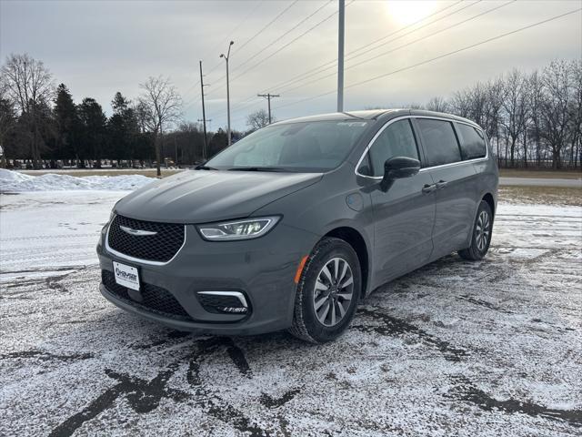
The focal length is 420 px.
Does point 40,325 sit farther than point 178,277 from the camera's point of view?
Yes

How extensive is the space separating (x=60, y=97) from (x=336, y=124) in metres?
83.2

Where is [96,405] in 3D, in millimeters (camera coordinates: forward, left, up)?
(2326, 1080, -1040)

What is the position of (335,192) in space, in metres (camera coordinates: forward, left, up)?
(3.07, -0.32, 0.19)

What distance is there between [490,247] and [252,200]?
4950mm

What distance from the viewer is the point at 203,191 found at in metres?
3.08

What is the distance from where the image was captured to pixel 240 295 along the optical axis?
2576mm

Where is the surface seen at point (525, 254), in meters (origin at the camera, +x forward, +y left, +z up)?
(5.94, -3.32, -0.51)

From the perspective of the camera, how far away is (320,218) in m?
2.87

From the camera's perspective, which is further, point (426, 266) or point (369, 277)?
point (426, 266)

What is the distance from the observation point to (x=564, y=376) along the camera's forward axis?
262cm

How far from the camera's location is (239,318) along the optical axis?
2631 mm

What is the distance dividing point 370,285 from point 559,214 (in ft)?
29.8

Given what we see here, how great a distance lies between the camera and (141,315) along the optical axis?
284 cm

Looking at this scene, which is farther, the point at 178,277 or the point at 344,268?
the point at 344,268

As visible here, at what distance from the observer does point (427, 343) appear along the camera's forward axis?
3.08m

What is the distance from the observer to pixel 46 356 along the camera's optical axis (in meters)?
2.91

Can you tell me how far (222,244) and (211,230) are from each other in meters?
0.12

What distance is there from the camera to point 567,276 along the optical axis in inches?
191

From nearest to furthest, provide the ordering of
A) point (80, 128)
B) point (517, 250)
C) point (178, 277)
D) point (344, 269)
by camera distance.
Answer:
point (178, 277) → point (344, 269) → point (517, 250) → point (80, 128)

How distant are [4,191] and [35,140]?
4542 cm

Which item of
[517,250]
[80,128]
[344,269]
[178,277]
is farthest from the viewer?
[80,128]

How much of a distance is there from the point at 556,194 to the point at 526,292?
555 inches
